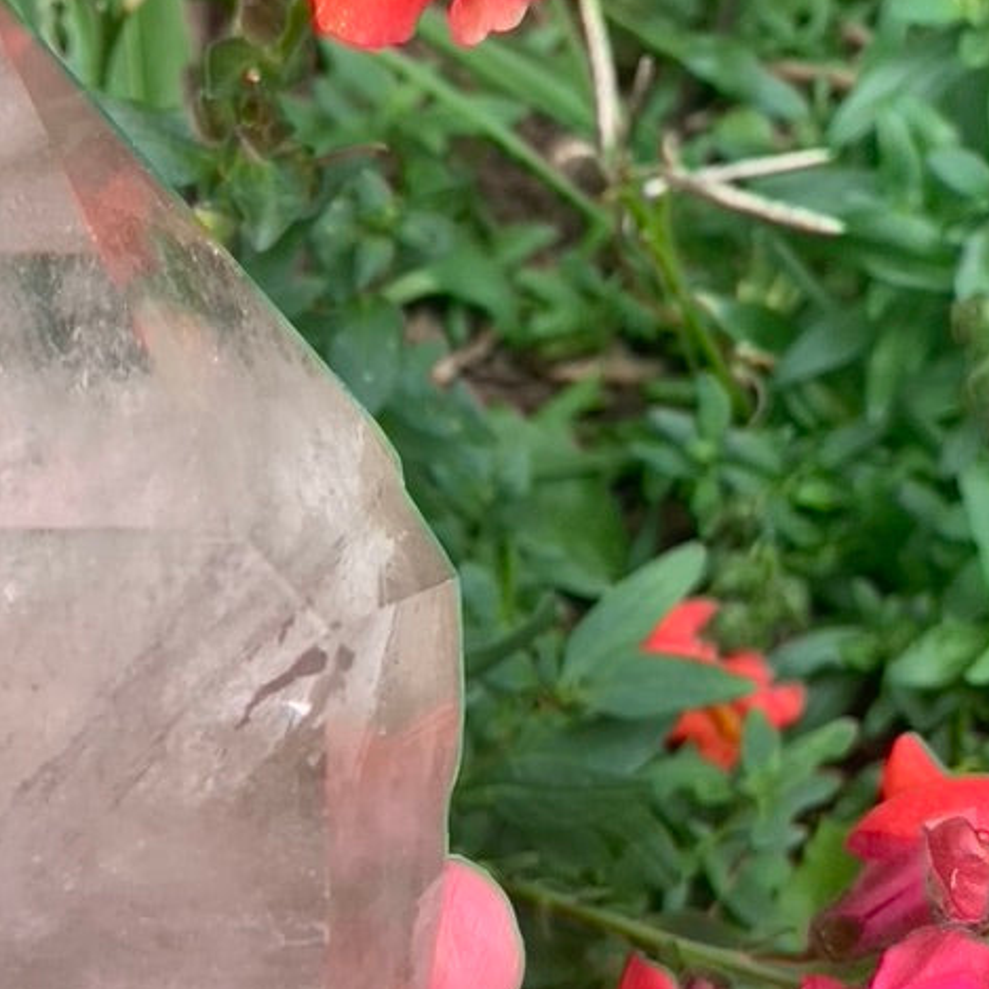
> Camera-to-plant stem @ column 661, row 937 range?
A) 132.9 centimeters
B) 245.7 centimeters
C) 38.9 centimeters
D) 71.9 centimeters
C) 38.9 centimeters
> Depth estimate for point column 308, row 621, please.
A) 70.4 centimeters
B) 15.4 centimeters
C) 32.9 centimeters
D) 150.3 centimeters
C) 32.9 centimeters
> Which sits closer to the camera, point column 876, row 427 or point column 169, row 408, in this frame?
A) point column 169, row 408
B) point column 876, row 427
A) point column 169, row 408
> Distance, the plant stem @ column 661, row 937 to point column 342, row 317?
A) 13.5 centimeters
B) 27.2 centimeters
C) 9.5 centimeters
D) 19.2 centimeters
C) 9.5 centimeters
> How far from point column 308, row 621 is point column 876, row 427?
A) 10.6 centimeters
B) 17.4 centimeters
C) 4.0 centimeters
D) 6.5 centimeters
B) 17.4 centimeters
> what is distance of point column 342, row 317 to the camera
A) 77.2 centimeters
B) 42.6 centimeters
B) 42.6 centimeters
